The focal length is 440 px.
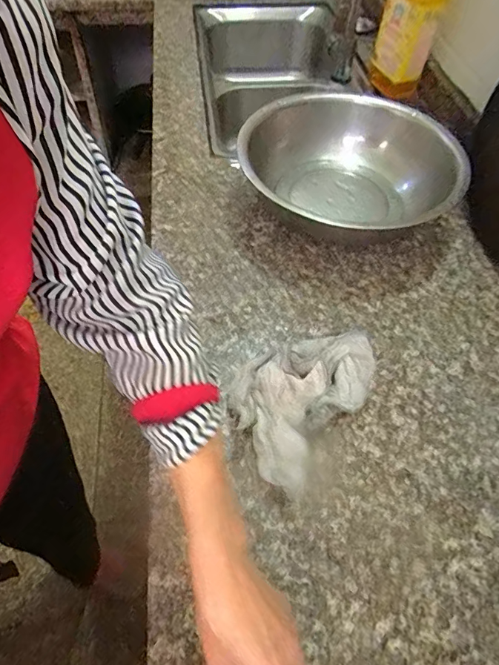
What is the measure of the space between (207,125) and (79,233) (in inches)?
29.32

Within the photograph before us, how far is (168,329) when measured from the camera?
1.114 feet

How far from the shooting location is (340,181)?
81.5 centimetres

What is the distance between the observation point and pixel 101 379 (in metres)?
1.41

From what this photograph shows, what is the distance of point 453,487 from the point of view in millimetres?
520

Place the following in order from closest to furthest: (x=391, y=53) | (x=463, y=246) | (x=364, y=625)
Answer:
1. (x=364, y=625)
2. (x=463, y=246)
3. (x=391, y=53)

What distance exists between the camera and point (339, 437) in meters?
0.54

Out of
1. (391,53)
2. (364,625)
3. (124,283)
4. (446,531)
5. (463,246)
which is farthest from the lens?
(391,53)

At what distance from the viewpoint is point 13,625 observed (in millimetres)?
1042

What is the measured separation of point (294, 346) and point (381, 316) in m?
0.16

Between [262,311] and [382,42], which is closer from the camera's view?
[262,311]

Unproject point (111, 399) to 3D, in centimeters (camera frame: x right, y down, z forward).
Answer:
(-43.8, 20.9, 139.1)

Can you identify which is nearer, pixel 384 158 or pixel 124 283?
pixel 124 283

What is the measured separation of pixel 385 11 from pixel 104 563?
1450 millimetres

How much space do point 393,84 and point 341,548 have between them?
988 mm

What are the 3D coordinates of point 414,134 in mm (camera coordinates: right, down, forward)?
(292, -353, 797)

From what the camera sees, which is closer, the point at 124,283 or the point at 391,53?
the point at 124,283

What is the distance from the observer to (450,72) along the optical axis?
3.248 feet

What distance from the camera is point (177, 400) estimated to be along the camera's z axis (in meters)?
0.35

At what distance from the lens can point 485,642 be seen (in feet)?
1.44

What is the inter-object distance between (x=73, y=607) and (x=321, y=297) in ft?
3.24

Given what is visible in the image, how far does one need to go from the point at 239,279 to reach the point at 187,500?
38.8 cm

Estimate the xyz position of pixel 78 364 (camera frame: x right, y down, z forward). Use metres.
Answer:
(-0.556, 0.102, 1.414)
